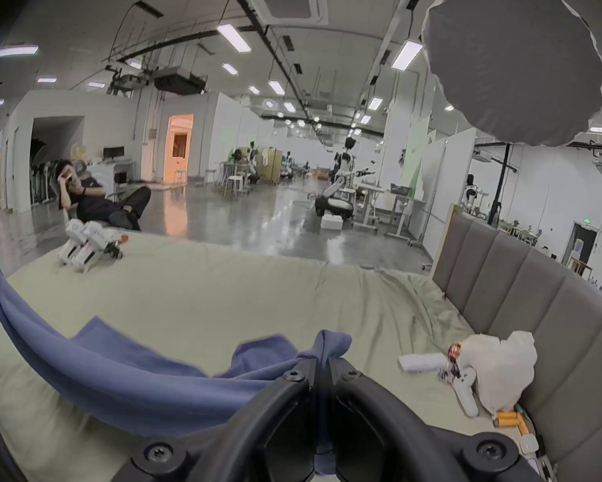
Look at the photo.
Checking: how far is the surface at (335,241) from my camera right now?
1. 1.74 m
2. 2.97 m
2.
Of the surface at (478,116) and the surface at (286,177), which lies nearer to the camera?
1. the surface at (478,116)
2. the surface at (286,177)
1.
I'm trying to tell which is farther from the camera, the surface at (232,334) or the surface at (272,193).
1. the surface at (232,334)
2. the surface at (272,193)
2.
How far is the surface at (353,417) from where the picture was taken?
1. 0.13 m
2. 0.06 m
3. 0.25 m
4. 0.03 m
2.
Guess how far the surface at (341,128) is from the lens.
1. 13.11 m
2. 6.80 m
2.
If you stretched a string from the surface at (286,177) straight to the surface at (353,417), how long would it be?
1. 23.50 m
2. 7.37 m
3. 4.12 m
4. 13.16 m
2.
